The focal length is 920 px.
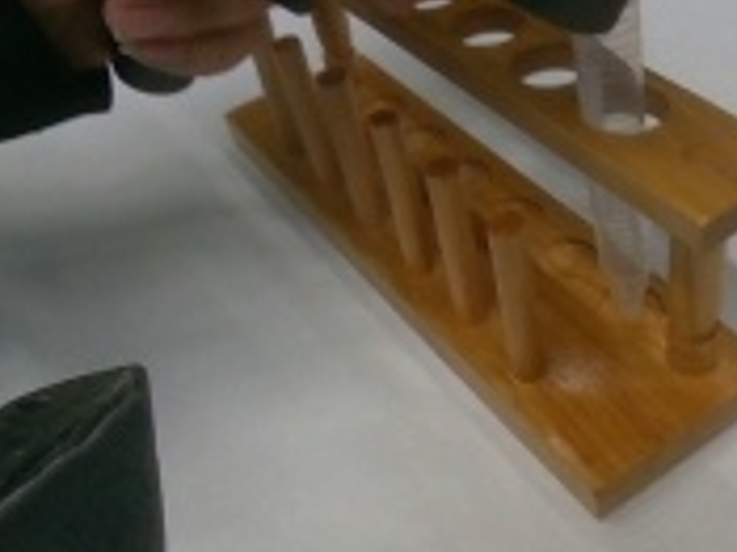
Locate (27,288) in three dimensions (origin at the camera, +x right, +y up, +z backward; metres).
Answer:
(-0.124, -0.006, -0.362)

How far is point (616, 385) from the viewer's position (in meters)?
0.25

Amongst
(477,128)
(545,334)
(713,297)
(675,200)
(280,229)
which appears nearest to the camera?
(675,200)

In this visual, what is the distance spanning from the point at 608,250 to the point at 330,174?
12.2 cm

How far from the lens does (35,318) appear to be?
0.35 metres

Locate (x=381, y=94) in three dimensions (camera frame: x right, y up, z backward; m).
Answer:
(0.007, 0.073, -0.382)

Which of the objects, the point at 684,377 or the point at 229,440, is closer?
the point at 684,377

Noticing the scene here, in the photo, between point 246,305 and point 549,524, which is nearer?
point 549,524

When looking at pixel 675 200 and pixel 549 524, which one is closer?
pixel 675 200

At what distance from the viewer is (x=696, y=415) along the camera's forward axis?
23.9 centimetres

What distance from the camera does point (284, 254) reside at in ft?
1.15

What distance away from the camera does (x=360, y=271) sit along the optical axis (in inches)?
13.08

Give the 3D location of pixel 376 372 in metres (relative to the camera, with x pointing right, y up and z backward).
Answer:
(0.004, -0.031, -0.296)

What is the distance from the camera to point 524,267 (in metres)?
0.23

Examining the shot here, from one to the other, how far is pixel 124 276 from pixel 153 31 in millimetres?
123

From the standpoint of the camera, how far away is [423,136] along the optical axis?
352 millimetres

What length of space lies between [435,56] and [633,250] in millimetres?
79

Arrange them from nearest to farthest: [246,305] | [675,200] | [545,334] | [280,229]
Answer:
[675,200]
[545,334]
[246,305]
[280,229]

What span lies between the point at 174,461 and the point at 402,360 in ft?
0.25

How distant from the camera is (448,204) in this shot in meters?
0.26

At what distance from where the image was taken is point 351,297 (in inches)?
12.81

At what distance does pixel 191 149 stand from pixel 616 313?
21.7cm

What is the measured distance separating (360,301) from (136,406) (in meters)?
0.24
